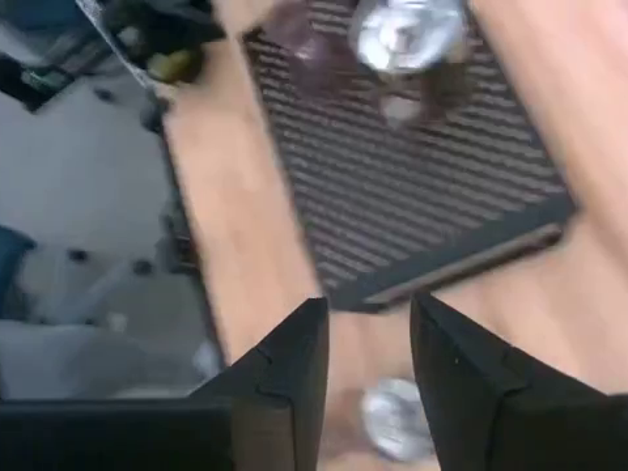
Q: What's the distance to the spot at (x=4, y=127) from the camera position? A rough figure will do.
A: About 233 cm.
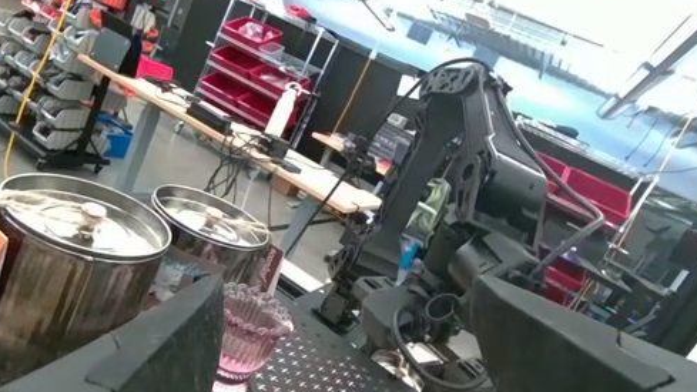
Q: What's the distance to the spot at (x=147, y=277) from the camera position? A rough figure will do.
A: About 21 cm.
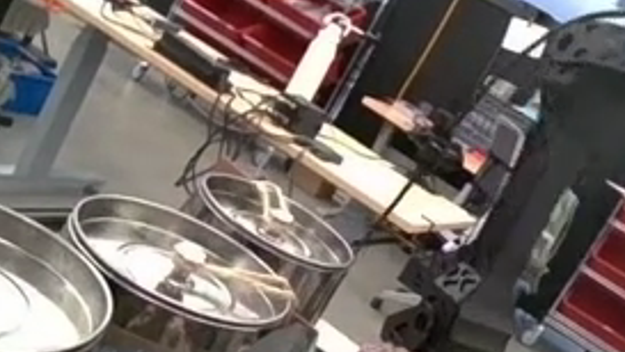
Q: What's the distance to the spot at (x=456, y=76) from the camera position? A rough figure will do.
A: About 444 cm.
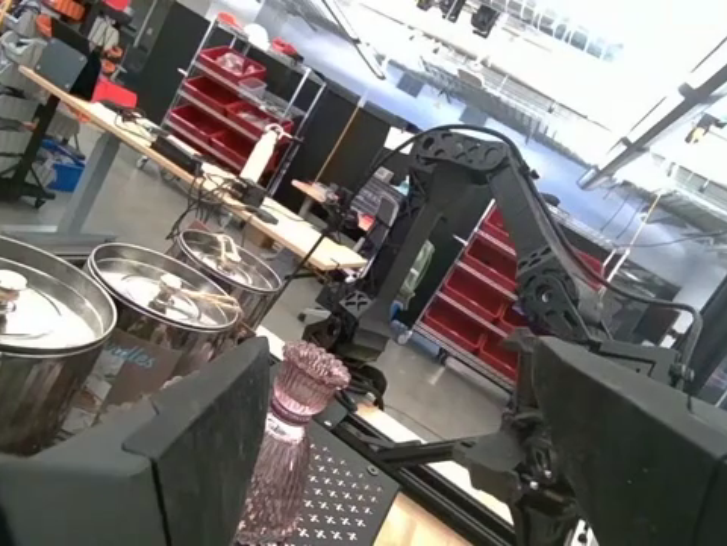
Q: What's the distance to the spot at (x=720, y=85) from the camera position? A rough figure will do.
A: About 222 cm.
